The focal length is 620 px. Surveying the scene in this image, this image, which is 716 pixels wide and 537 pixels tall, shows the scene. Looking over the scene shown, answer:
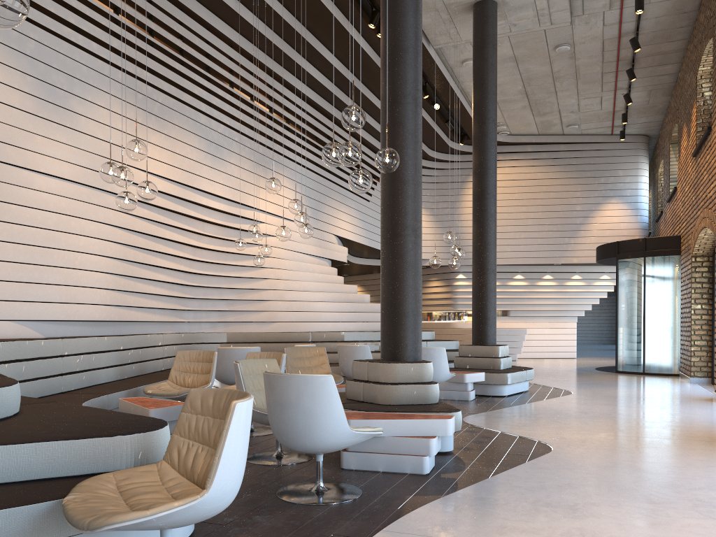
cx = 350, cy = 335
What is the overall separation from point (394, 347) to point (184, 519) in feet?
11.2

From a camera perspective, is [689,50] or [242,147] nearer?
[242,147]

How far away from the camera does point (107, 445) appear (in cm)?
274

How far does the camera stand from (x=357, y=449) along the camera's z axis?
14.5 feet

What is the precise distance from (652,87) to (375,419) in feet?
40.7

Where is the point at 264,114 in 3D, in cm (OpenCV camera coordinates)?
(-142, -365, 1019)

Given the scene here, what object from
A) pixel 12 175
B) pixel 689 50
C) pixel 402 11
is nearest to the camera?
pixel 402 11

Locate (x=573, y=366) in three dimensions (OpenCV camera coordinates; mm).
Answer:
(5407, 765, 14956)

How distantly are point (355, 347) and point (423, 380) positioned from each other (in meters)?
3.18

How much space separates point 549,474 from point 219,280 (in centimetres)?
671

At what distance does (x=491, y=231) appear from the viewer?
951cm

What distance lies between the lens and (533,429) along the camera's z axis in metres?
6.06

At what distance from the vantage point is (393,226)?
5.43 meters

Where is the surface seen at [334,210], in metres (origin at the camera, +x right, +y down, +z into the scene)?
(-0.33, -2.55, 12.65)

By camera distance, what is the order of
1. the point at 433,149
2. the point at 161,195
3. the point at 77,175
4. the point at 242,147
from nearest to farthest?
the point at 77,175, the point at 161,195, the point at 242,147, the point at 433,149

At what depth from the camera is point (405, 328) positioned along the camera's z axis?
5.43m

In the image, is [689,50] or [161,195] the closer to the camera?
[161,195]

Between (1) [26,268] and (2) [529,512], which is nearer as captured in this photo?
(2) [529,512]

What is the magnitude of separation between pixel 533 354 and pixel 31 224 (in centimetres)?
1532

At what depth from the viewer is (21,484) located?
2.58 meters

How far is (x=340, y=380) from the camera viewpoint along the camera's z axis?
24.1 feet

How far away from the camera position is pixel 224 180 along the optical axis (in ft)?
29.3

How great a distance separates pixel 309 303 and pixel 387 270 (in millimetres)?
5408
